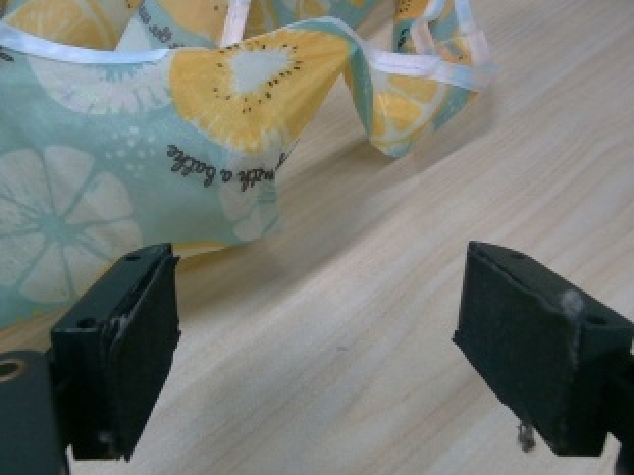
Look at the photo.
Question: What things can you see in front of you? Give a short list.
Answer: Fruit-patterned fabric item, wooden-looking surface, black gripper fingers

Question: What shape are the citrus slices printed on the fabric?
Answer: Round, with wedge-shaped segments

Question: For this image, determine the depth of the bag at 56,147. Round it.
Answer: Estimated at 10 cm.

Question: From the camera, how far is the point at 420,200? Round it.
Answer: I'd say 16 cm.

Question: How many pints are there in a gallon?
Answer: There are 8 pints in a gallon.

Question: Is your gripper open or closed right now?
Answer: The gripper is open, with a wide gap between its fingers.

Question: Pick the farther one: the point at 155,420 or the point at 433,196.
Answer: The point at 433,196 is deeper.

